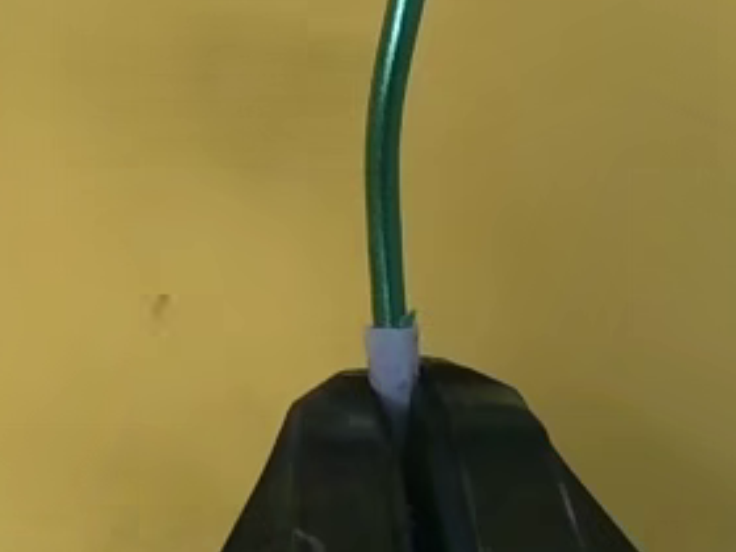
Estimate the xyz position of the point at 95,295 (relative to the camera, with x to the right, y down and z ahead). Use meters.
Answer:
(-0.034, 0.002, 0.126)

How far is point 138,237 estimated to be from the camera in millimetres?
125

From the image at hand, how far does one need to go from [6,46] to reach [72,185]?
19 mm

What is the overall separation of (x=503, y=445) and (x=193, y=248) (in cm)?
5.8

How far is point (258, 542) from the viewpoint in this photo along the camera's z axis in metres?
0.071

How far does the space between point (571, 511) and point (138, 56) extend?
79 millimetres

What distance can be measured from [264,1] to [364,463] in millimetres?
67

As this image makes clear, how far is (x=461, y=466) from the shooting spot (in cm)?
7.7

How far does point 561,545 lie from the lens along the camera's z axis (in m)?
0.071

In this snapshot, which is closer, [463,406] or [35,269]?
[463,406]

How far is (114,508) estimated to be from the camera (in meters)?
0.127

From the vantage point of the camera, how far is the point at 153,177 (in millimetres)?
125

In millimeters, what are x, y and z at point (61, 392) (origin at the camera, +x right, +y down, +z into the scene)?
(-38, 15, 126)

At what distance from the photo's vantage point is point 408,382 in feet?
0.293

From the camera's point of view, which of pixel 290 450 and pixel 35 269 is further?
pixel 35 269

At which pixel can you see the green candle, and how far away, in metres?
(390,114), 0.095 metres

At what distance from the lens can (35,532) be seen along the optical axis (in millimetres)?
127
